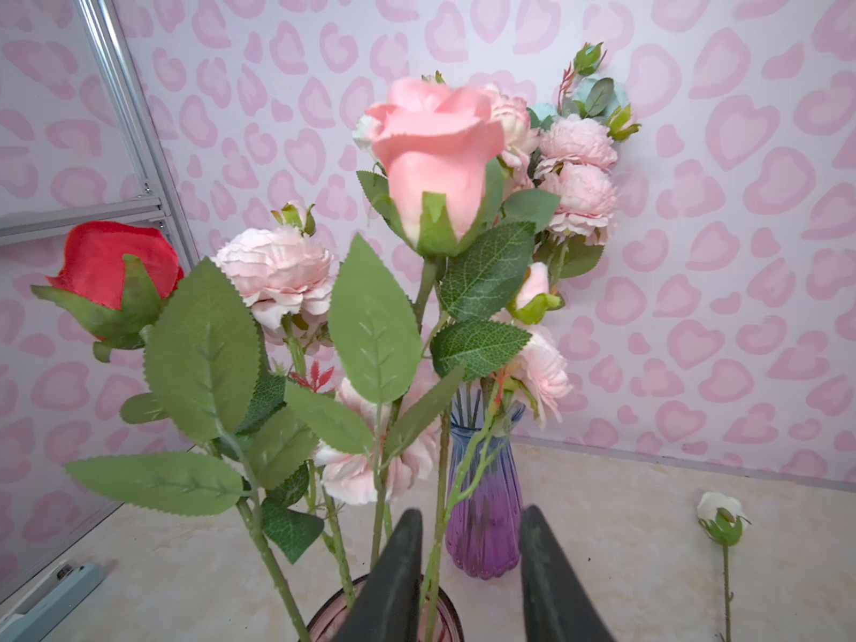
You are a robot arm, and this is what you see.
- the purple-blue vase offset from the gripper tips along pointing direction: 21.3 cm.
- the purple-blue vase lateral offset from jaws: Right: 2.0 cm.
- side offset from the jaws to the pink rose: Left: 0.9 cm.
- vertical fingertip jog to the pink rose in wrist frame: Up: 8.3 cm.
- forward distance from fingertips along the gripper's axis to the pink rose: 7.3 cm.
